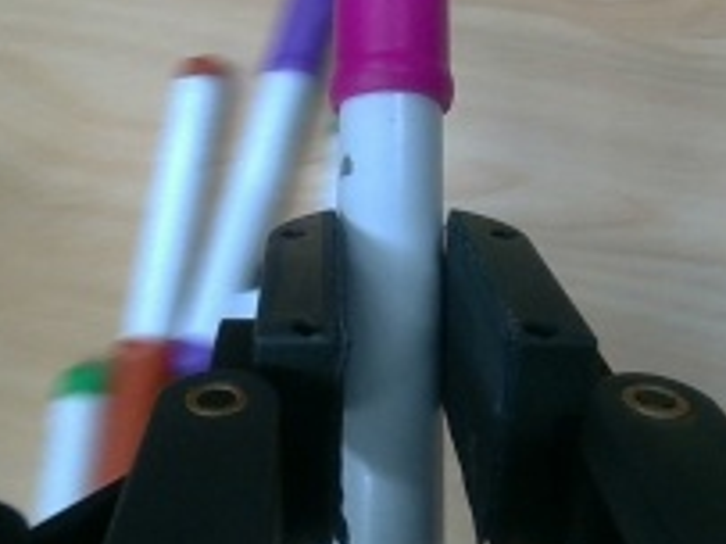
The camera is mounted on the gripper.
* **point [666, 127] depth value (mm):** 209
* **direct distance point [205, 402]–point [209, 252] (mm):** 145
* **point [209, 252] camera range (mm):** 215
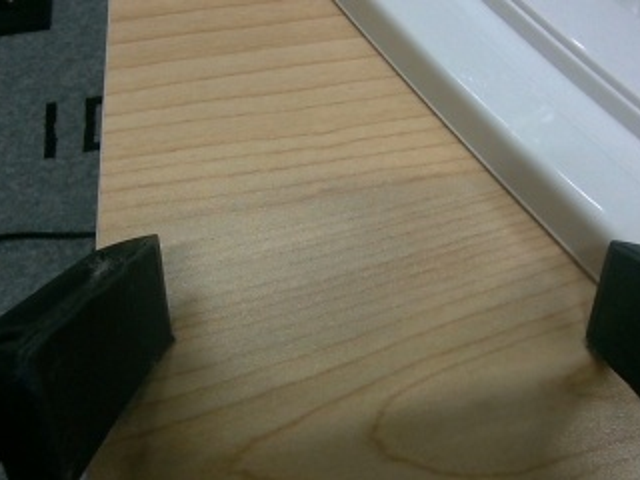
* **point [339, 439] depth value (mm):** 90
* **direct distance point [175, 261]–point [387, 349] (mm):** 55
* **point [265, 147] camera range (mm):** 121
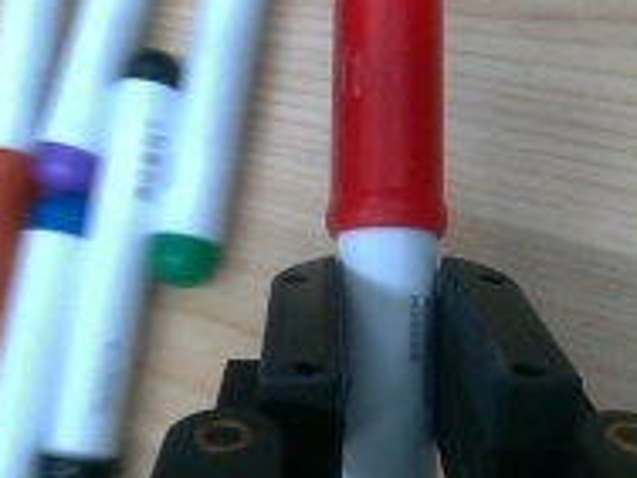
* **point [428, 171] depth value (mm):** 99
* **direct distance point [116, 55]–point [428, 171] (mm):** 99
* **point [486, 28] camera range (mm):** 165
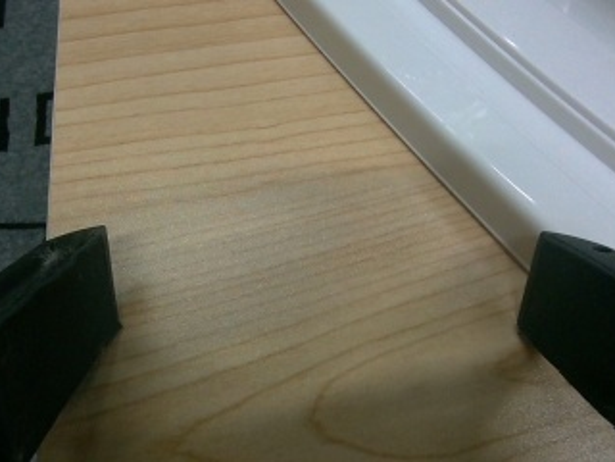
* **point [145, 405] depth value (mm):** 89
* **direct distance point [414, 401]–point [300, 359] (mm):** 27
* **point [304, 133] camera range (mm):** 122
